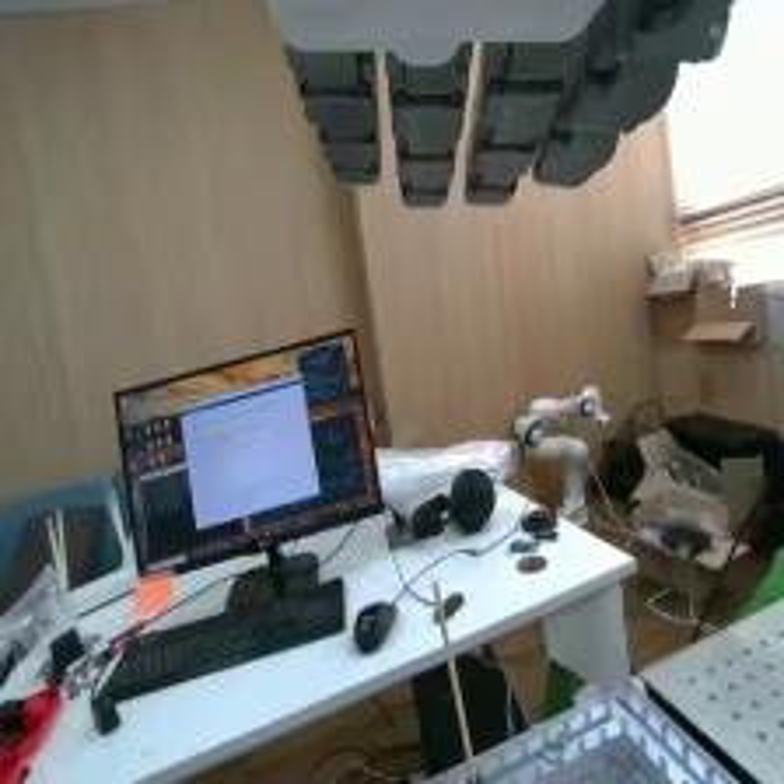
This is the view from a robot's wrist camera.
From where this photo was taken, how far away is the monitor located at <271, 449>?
1.058 m
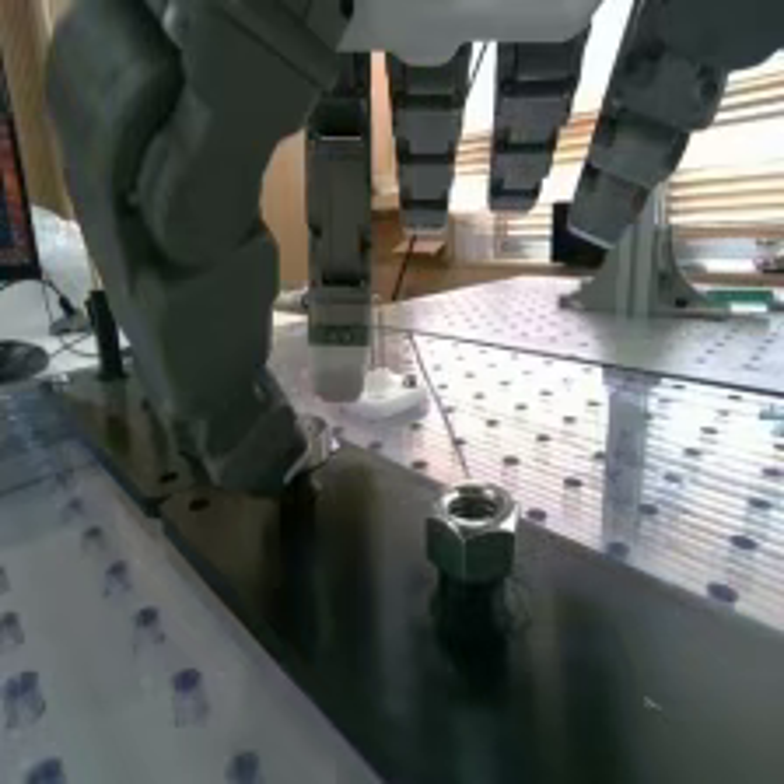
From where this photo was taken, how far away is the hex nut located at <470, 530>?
0.093 m
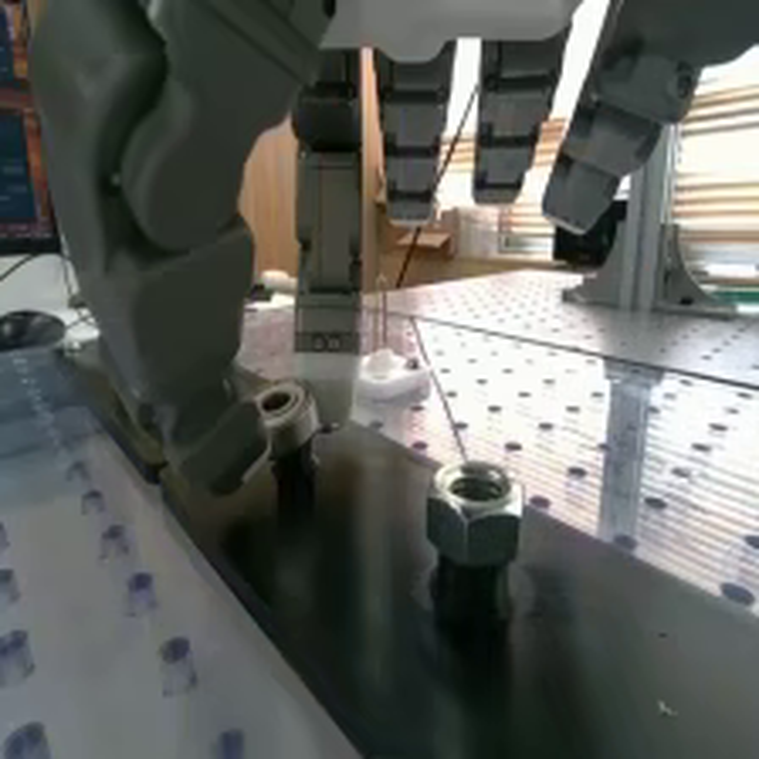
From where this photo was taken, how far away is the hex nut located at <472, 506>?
0.087 m
